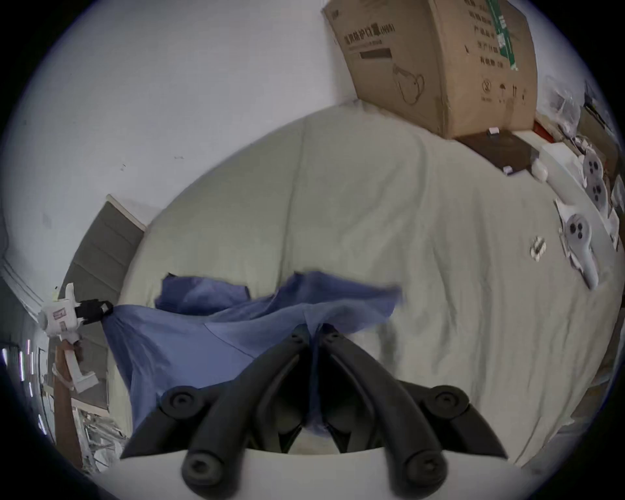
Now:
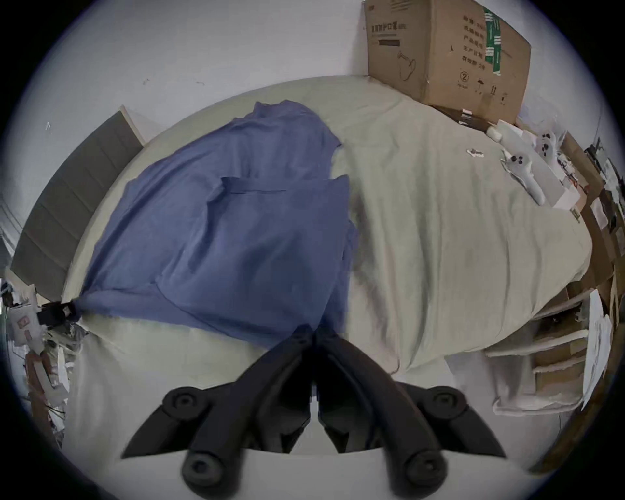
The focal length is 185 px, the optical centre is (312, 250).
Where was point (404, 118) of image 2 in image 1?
[446, 205]
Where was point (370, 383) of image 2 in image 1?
on the gripper
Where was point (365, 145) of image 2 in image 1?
[407, 325]
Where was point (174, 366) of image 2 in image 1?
out of view
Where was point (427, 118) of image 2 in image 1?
[470, 186]
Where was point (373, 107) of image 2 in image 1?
[397, 187]
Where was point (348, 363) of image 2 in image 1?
on the gripper
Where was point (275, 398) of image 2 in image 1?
on the gripper
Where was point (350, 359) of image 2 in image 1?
on the gripper
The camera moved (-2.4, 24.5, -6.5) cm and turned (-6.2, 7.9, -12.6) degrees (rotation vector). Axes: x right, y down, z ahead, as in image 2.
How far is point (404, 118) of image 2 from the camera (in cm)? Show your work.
Same point in image 1: (446, 205)
Lens distortion: too large to triangulate
Estimated depth ~ 31.2 cm
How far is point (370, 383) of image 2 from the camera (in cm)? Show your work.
Same point in image 1: it moves with the camera, so can't triangulate
Estimated depth ~ 5.4 cm
